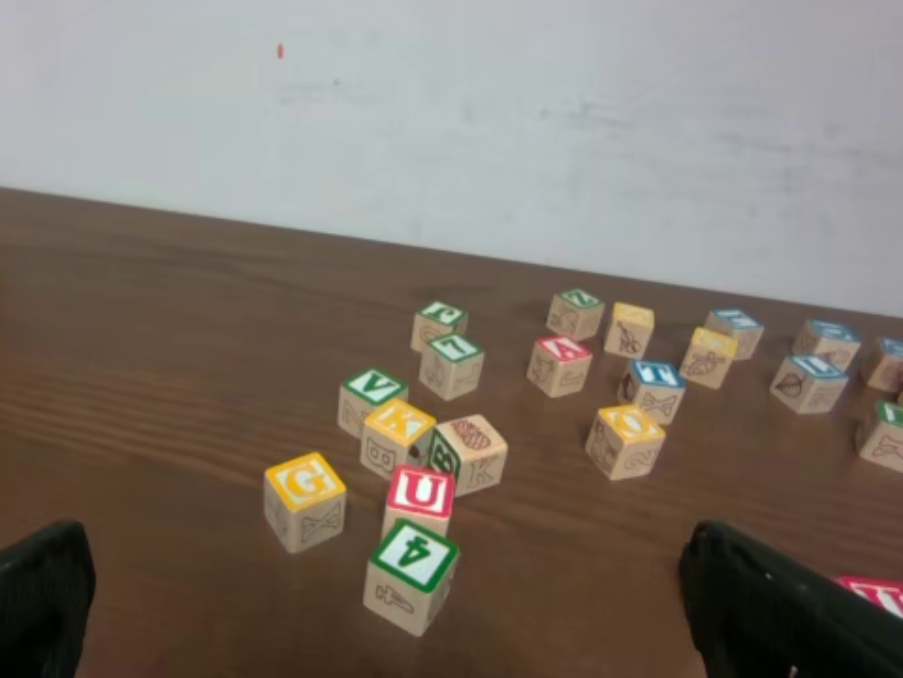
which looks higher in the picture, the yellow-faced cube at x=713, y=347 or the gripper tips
The yellow-faced cube at x=713, y=347
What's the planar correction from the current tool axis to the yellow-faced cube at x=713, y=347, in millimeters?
238 mm right, 125 mm down
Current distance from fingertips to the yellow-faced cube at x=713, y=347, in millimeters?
419 mm
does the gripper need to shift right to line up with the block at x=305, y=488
No
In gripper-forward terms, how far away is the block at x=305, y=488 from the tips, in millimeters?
157 mm
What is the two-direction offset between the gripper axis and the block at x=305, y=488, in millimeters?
36 mm left, 117 mm down
